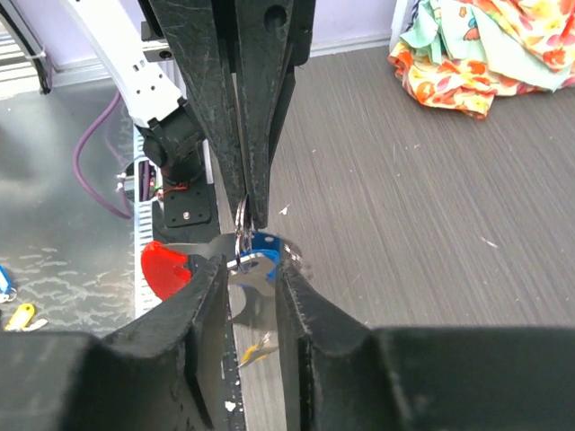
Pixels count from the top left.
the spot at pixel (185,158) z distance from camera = 0.55 metres
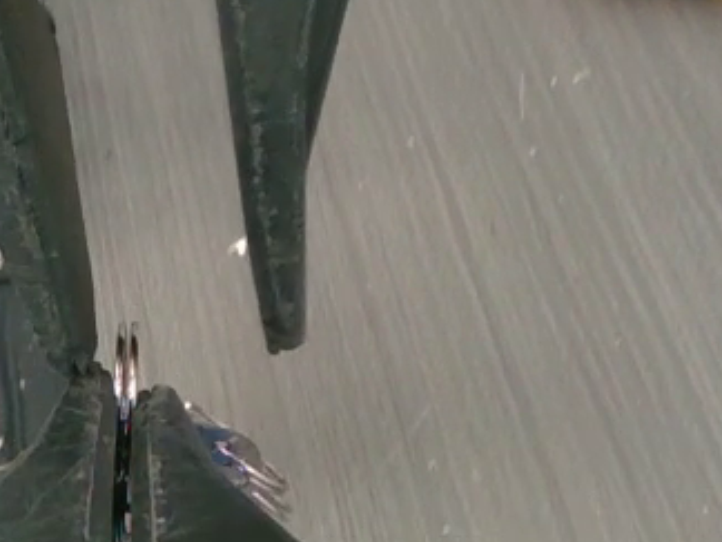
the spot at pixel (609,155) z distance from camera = 0.63 metres
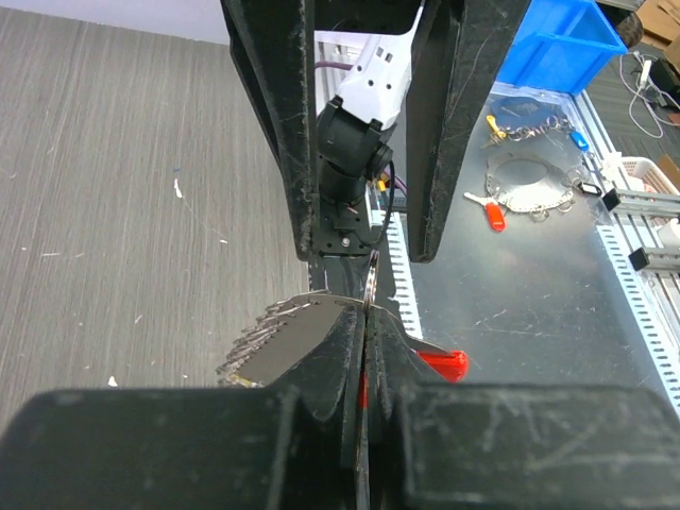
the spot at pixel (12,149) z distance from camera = 0.54 metres
